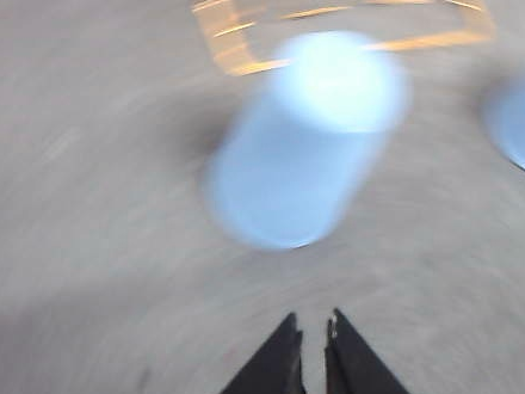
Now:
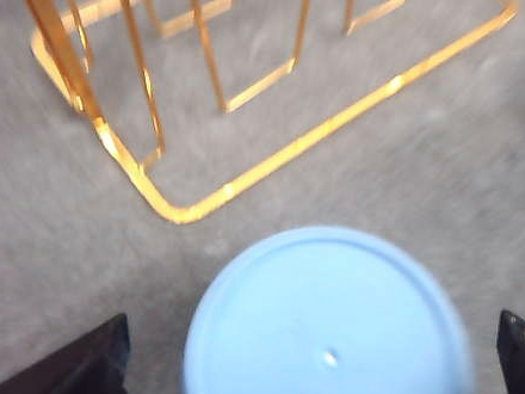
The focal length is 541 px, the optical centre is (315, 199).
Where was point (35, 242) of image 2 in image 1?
[145, 49]
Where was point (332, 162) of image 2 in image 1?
hidden
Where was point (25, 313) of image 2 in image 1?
[131, 85]
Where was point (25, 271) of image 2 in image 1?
[136, 63]
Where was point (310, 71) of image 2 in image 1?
[341, 19]
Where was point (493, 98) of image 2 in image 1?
[449, 78]
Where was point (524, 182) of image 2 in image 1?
[451, 130]
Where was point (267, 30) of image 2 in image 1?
out of view
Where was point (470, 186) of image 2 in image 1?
[418, 120]
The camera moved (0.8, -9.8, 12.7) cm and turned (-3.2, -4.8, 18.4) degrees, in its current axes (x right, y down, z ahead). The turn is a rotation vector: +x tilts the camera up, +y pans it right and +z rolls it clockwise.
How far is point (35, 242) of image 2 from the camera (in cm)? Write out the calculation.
Match in image 1: (145, 49)
Lens distortion: small
Without the rotation = (145, 49) rotated by (3.2, 4.8, -18.4) degrees = (148, 75)
Disparity in y = 75 − 242 = -167 px
Pixels from centre = 75 − 199 = -124 px
Depth = (focal length × move down − pixels from centre × move ahead) / disparity = (541 × (-9.8) − (-124) × 12.7) / (-167) = (-5301.8 − (-1574.8)) / (-167) = -3727 / (-167) = 22.3 cm
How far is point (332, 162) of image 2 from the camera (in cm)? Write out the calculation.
Match in image 1: hidden, so can't triangulate
Depth by eye ≈ 25.4 cm
